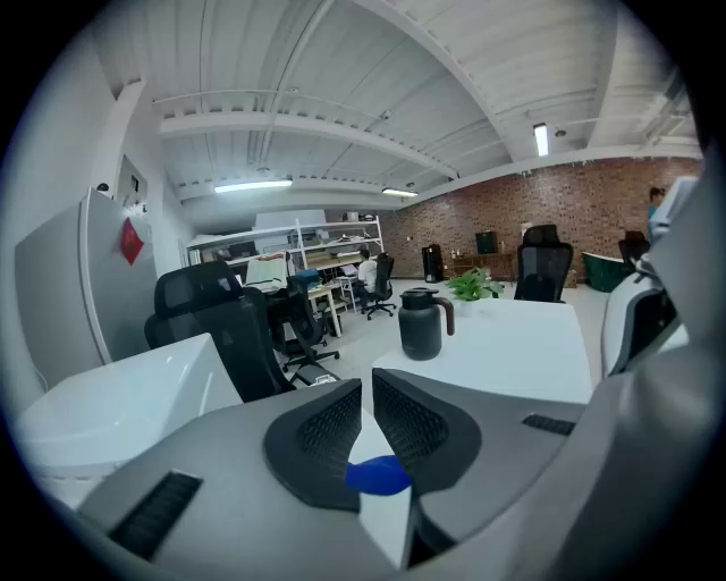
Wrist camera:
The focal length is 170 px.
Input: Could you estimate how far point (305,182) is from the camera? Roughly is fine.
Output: 312cm
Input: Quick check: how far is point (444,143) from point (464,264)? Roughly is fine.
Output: 308cm
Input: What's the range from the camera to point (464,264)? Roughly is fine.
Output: 436cm
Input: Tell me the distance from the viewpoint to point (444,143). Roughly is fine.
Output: 244cm
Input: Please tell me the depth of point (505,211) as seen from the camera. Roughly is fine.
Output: 327cm
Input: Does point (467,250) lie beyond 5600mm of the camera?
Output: no
